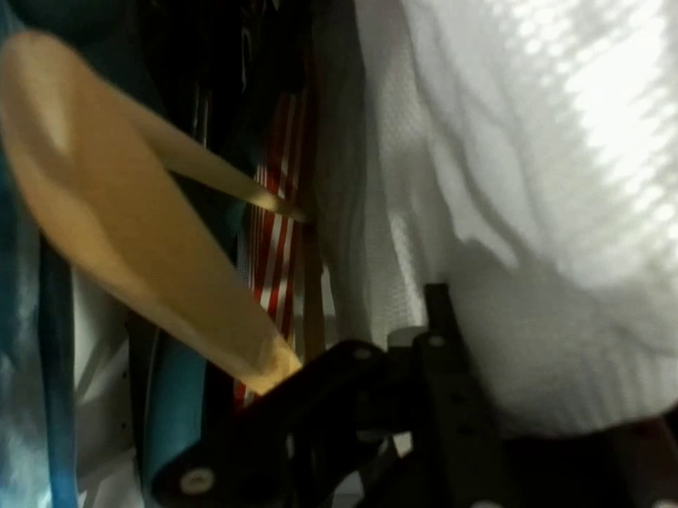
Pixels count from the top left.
How far does the white shirt at <581, 211> lie from the point of view of this shot? (Unit: inches) A rough figure will do. Answer in JSON.
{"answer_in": 4}
How far does the surface at <500, 317> lie from the point of view of this shot? (Unit: inches) A rough figure will do. Answer in JSON.
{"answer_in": 5}
How far does the surface at <6, 244> lie from the point of view of this shot? (Unit: inches) A rough figure will do. Answer in JSON.
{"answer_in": 6}
How far does the surface at <55, 290> lie from the point of view of this shot? (Unit: inches) A rough figure will do. Answer in JSON.
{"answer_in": 7}
How far does the surface at <673, 165> lie from the point of view of this shot? (Unit: inches) A rough figure will do. Answer in JSON.
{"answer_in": 4}
How far does the surface at <445, 319> lie from the point of view of this shot? (Unit: inches) A rough figure will do. Answer in JSON.
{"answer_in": 5}
